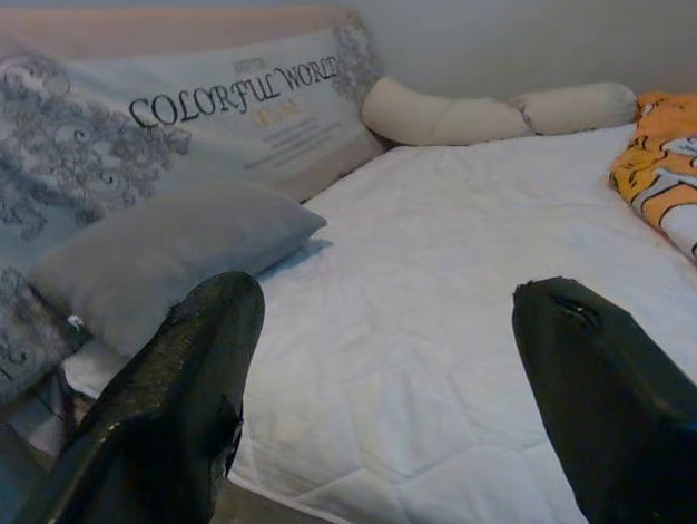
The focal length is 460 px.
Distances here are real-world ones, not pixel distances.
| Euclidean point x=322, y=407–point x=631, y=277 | 0.393 metres |
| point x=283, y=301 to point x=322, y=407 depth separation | 0.197 metres |
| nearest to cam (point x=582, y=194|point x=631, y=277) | point x=631, y=277 |
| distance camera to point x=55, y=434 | 0.674 metres |
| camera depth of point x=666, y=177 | 0.657 metres |
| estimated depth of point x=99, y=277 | 0.600 metres |
